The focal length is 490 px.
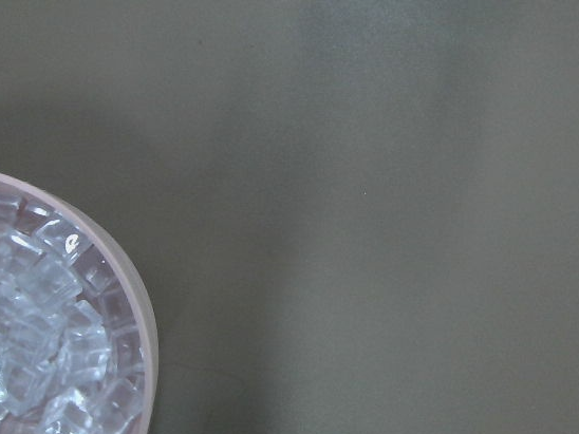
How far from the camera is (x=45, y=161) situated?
322 mm

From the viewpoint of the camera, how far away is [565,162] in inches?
12.45

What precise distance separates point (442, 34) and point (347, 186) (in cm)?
11.6

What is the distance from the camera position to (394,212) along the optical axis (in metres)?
0.32

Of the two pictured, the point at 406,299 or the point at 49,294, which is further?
the point at 406,299

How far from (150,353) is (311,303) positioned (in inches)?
4.83

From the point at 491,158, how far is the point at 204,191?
18.8cm

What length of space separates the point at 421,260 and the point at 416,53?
135 millimetres

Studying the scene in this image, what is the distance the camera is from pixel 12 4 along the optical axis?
31.9 cm

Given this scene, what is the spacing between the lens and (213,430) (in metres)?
0.33

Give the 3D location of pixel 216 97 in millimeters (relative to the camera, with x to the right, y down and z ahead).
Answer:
(-48, -79, 319)

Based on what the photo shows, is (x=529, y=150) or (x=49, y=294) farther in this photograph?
(x=529, y=150)

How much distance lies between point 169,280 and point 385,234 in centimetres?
14.5

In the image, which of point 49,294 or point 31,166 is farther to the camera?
point 31,166

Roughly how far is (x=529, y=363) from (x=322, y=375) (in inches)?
5.28

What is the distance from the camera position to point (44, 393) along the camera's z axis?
0.27m

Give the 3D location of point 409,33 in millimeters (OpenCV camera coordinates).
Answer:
(78, -120, 315)

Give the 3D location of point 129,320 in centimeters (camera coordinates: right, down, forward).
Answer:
(-8.9, 5.8, 27.3)

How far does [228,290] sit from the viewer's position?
32.3cm

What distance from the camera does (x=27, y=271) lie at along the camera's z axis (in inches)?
10.49

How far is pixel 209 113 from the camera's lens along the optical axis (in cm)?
31.9
